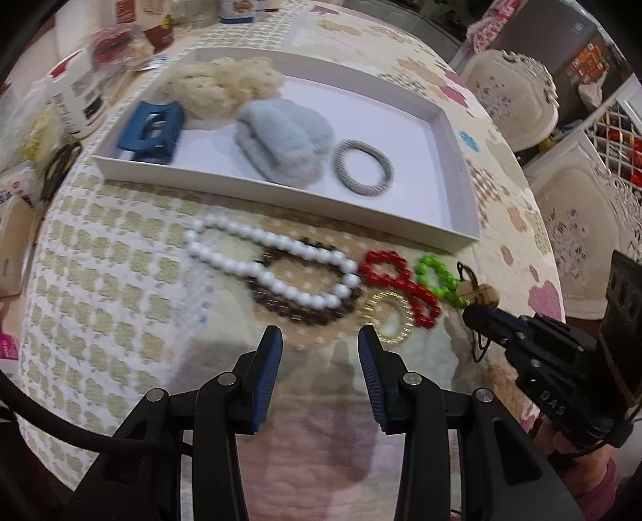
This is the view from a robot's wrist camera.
what is distance of the cream disc near (480,295) to the camera
I need it in millimetres. 156
what is distance of the spot at (291,259) to the camera
I need it in millimetres. 168
what is distance of the light-blue fluffy scrunchie near (285,140) to the camera
I need it in millimetres. 148
what is distance of the cream scrunchie near (225,82) to the camera
I need it in millimetres. 166
what is distance of the white tray near (281,200) to the camera
I need it in millimetres. 166
what is distance of the spot at (151,203) to the camera
I need it in millimetres. 153
Measure the straight-line distance from the cream disc near (480,295) to the cream scrunchie near (225,82). I need it in millimetres. 281
